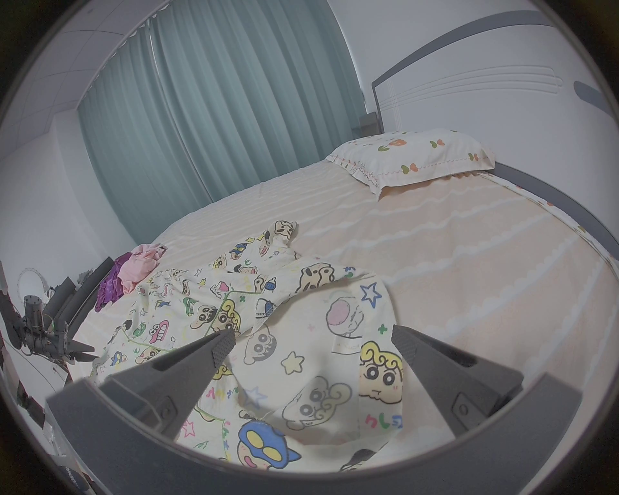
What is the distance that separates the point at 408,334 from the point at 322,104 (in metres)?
1.639

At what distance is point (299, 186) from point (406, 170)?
0.417 meters

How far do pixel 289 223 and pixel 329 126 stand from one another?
138.3 centimetres

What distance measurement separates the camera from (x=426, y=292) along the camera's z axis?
14.8 centimetres

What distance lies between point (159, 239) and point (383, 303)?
4.664ft

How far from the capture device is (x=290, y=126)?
1208mm

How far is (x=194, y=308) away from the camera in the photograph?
218 mm

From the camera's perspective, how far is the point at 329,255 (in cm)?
24.5

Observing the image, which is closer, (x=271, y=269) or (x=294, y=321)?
(x=294, y=321)

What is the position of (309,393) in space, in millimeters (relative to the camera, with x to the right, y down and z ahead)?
(0, 111, 102)

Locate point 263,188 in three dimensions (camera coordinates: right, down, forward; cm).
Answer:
(-26.1, -33.9, 90.7)

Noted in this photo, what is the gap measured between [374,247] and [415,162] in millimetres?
274

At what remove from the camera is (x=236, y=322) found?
0.178 metres

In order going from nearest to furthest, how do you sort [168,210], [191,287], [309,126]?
[191,287] < [309,126] < [168,210]

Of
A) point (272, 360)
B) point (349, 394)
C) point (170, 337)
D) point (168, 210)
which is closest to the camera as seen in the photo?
point (349, 394)

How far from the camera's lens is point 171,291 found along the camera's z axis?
290 millimetres

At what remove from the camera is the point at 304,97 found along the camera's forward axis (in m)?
1.077

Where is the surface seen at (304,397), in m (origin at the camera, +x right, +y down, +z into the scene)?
(-0.003, 0.113, 0.100)

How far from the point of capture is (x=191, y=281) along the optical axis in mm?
290

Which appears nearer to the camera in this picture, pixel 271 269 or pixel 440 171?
pixel 271 269

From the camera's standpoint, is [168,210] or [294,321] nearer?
[294,321]

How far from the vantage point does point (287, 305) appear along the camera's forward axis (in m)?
0.183

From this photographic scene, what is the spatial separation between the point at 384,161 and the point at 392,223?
0.608 ft
